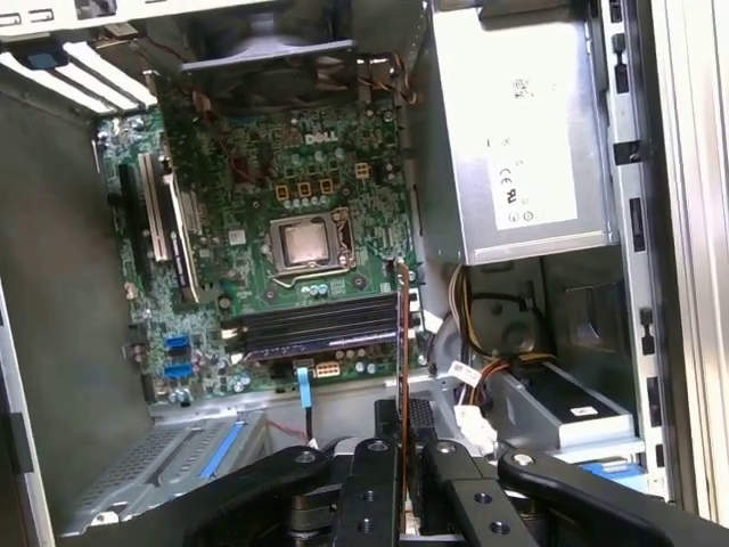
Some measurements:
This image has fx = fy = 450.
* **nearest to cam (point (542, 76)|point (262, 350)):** Point (542, 76).
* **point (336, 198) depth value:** 15 in.
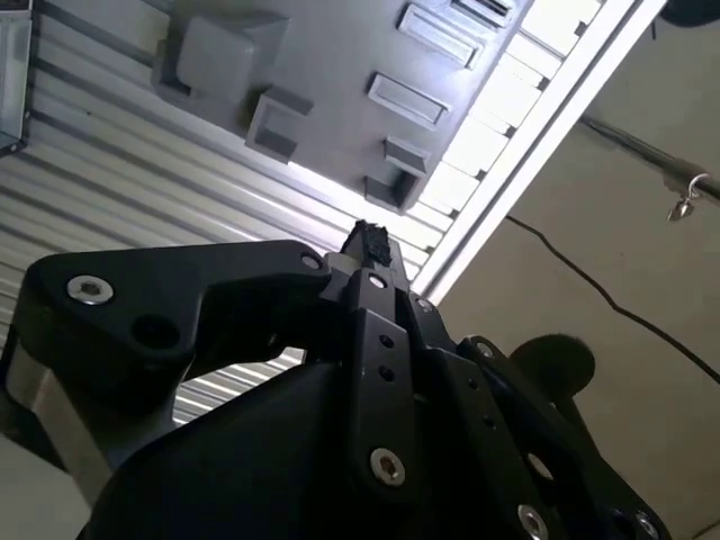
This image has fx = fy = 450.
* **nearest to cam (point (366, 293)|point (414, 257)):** Point (366, 293).
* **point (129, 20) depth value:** 12 in.
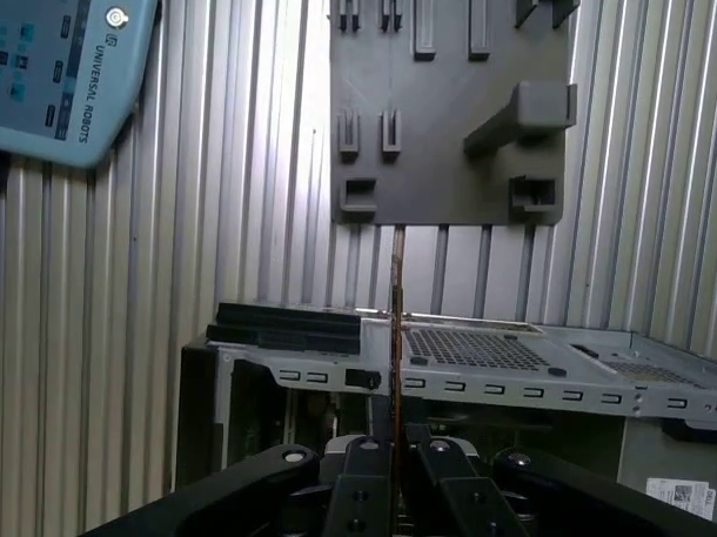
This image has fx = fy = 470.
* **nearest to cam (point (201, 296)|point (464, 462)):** Point (464, 462).
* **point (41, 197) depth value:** 16 in.
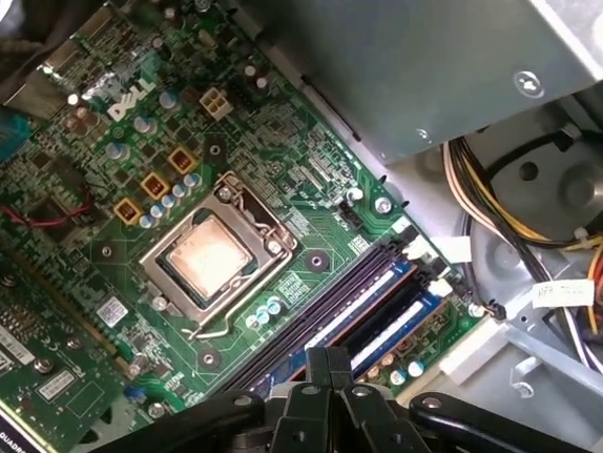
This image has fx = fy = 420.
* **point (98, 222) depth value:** 8 in.
